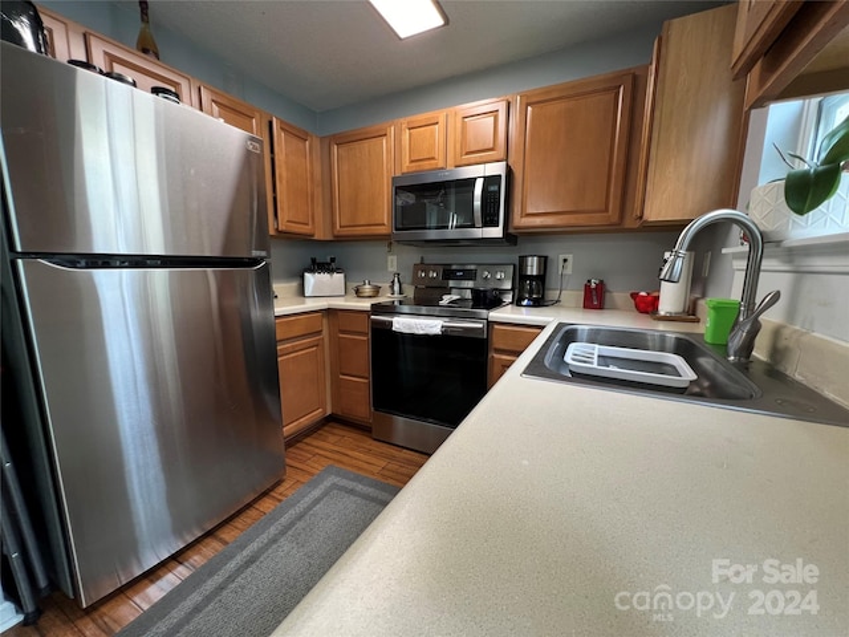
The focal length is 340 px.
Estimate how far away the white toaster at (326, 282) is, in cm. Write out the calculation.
Endpoints: (302, 284), (345, 284)
Real span: about 30.7 cm
Span in the image = 345 - 302 = 43 px
Distance from the camera = focal length * real span / span in the image = 340 * 30.7 / 43 = 242.7 cm
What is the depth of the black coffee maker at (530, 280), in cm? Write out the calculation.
Endpoints: (533, 254), (530, 306)
Real span: about 30.8 cm
Span in the image = sqrt((533 - 530)^2 + (306 - 254)^2) = 52 px
Distance from the camera = focal length * real span / span in the image = 340 * 30.8 / 52 = 201.4 cm
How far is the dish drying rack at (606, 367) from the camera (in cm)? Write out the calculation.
Endpoints: (563, 356), (697, 376)
Real span: about 37.1 cm
Span in the image = sqrt((697 - 563)^2 + (376 - 356)^2) = 135 px
Distance from the camera = focal length * real span / span in the image = 340 * 37.1 / 135 = 93.4 cm
